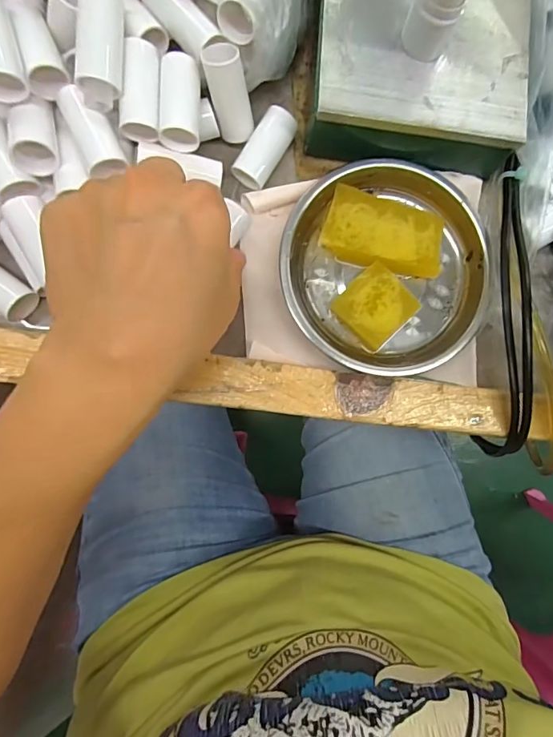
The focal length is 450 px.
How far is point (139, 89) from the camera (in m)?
0.232
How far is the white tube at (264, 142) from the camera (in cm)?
27.2
